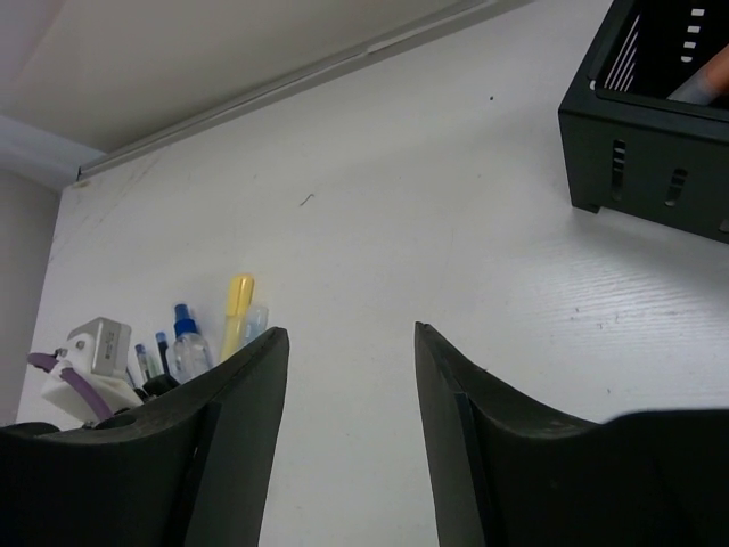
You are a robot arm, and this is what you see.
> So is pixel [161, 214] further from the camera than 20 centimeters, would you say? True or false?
true
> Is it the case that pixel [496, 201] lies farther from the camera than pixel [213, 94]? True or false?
false
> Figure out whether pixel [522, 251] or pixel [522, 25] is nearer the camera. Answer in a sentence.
Checking pixel [522, 25] against pixel [522, 251], the one with less depth is pixel [522, 251].
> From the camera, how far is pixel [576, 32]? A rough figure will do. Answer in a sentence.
Pixel [576, 32] appears at a camera distance of 38 centimeters.
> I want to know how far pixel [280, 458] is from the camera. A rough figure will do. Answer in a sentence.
The estimated depth of pixel [280, 458] from the camera is 41 centimeters.
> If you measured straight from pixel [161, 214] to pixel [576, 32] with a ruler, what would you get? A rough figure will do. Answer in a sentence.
The vector from pixel [161, 214] to pixel [576, 32] has a length of 50 centimeters.
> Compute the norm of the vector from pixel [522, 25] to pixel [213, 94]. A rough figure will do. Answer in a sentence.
From pixel [522, 25] to pixel [213, 94] it is 39 centimeters.
